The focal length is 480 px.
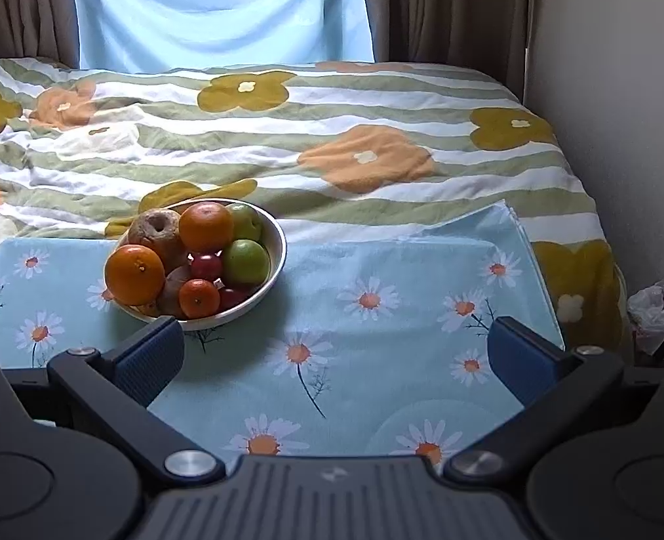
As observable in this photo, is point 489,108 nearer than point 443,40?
Yes

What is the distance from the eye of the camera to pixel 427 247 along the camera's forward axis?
0.56 meters

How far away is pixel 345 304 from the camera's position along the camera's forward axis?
502mm

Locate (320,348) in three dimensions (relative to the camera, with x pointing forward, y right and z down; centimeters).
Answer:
(46.3, -1.1, 7.4)

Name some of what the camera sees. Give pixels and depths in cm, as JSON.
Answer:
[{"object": "bowl", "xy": [276, 256], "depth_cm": 52.3}, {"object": "cloth", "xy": [392, 275], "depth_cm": 53.0}]

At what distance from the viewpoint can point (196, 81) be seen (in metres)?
1.32

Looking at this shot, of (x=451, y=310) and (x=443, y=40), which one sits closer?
(x=451, y=310)

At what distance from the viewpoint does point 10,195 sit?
0.99 metres

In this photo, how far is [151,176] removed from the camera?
1.02m

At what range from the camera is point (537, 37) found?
132.8cm

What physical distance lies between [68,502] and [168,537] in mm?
13

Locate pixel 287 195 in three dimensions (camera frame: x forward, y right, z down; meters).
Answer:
(0.908, -0.084, -0.140)

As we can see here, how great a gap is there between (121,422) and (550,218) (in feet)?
2.86

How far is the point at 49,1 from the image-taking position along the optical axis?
135.8cm

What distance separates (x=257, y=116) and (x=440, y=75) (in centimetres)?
59.7

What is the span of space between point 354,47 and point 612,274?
1.31m

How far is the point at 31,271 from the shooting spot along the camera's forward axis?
21.03 inches

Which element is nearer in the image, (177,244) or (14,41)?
(177,244)
